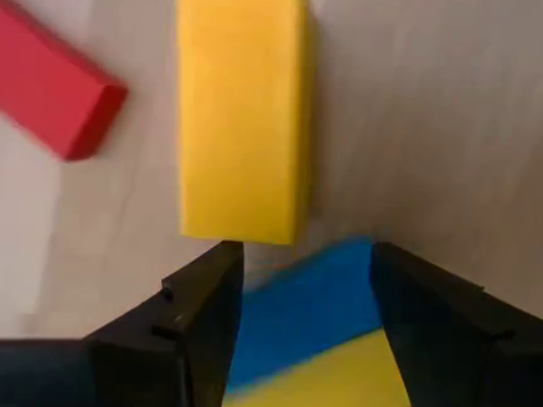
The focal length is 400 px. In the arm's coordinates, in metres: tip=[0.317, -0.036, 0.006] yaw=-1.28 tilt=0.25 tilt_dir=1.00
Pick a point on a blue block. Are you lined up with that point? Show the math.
Blue block: at (303, 308)
Where the gripper would land: (316, 251)
Error right in the picture: about -0.003 m
Error up in the picture: about -0.015 m
Picture right, in the arm's axes = (cos(yaw), sin(yaw)) = (cos(-1.28), sin(-1.28)) = (0.287, -0.958)
Picture up, in the arm's axes = (-sin(yaw), cos(yaw)) = (0.958, 0.287)
Move = error right * picture right + error up * picture up = -0.003 * (0.287, -0.958) + (-0.015) * (0.958, 0.287) = (-0.015, -0.001) m
New position = tip + move = (0.317, -0.036) + (-0.015, -0.001) = (0.302, -0.037) m
Length of the move = sqrt((-0.015)^2 + (-0.001)^2) = 0.015 m
Lined up (within 0.02 m)? 0.015 < 0.02, so yes
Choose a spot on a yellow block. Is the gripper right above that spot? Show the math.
Yellow block: at (243, 113)
Where the gripper would land: (316, 251)
Error right in the picture: about -0.014 m
Error up in the picture: about 0.040 m
Picture right, in the arm's axes = (cos(yaw), sin(yaw)) = (cos(-1.28), sin(-1.28)) = (0.287, -0.958)
Picture up, in the arm's axes = (-sin(yaw), cos(yaw)) = (0.958, 0.287)
Move = error right * picture right + error up * picture up = -0.014 * (0.287, -0.958) + 0.040 * (0.958, 0.287) = (0.034, 0.025) m
New position = tip + move = (0.317, -0.036) + (0.034, 0.025) = (0.351, -0.011) m
Length of the move = sqrt(0.034^2 + 0.025^2) = 0.042 m
Lined up (within 0.02 m)? 0.042 >= 0.02, so no
